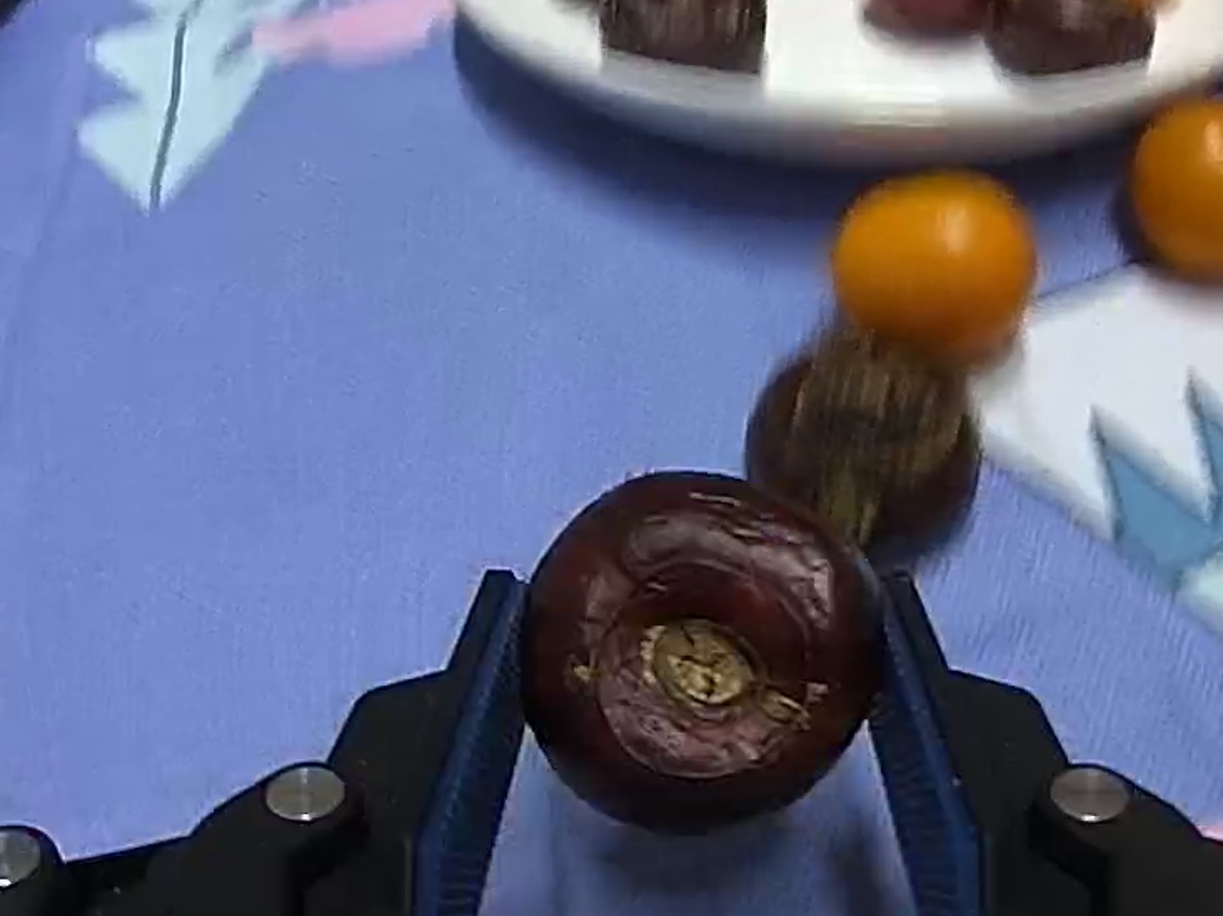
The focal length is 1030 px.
From the image, the width of the dark brown fruit at column 703, row 633 is estimated at 38mm.
The range from the camera to the dark brown fruit at column 703, row 633 is 106mm.
